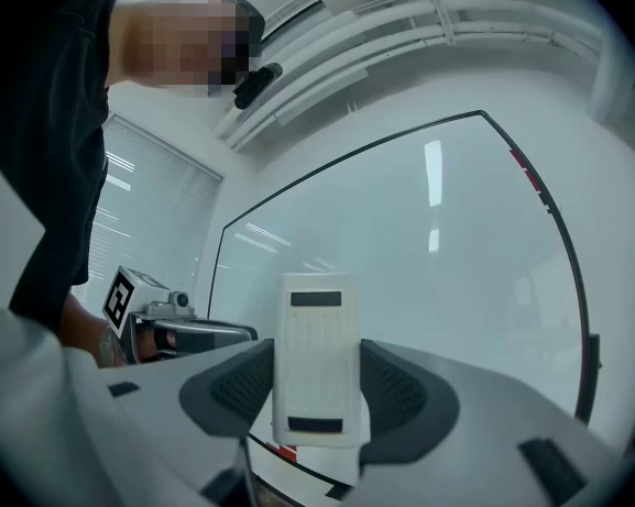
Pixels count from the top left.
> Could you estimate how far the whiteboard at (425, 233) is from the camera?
30.1 centimeters.
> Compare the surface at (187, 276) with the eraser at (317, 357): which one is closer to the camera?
The eraser at (317, 357).
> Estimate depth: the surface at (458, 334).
21.4 centimeters.
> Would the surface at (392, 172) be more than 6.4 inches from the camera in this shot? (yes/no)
Yes.
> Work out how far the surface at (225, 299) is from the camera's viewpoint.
66.2 centimeters.
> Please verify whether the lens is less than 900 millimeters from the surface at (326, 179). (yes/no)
Yes.
